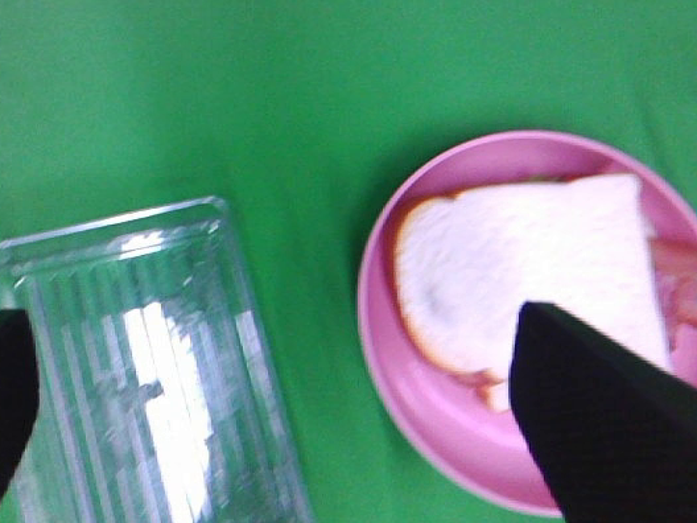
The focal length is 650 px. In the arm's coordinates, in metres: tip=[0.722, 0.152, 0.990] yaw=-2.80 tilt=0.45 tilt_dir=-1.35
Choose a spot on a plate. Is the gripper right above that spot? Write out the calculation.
Plate: pixel (470, 443)
Going straight down, the gripper lands at: (236, 271)
Error right in the picture ≈ 0.125 m
Error up in the picture ≈ -0.086 m
Picture right, in the arm's axes = (cos(yaw), sin(yaw)) = (cos(-2.80), sin(-2.80)) = (-0.942, -0.335)
Picture up, in the arm's axes = (-sin(yaw), cos(yaw)) = (0.335, -0.942)
Move = error right × picture right + error up × picture up = 0.125 × (-0.942, -0.335) + (-0.086) × (0.335, -0.942) = (-0.147, 0.039) m
Goal = tip + move = (0.722, 0.152) + (-0.147, 0.039) = (0.575, 0.191) m
Length of the move = √((-0.147)² + 0.039²) = 0.152 m
Lined up (within 0.02 m)? 0.152 ≥ 0.02, so no
